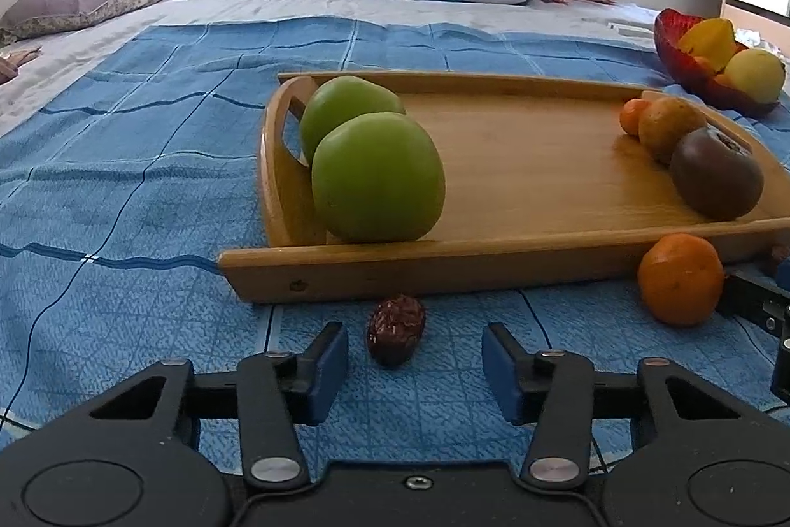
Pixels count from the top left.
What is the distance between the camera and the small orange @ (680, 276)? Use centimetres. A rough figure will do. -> 18
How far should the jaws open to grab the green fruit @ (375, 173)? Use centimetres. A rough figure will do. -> 5
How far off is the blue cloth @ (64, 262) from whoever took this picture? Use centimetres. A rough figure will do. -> 20
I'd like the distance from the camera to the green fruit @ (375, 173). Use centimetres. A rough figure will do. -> 18
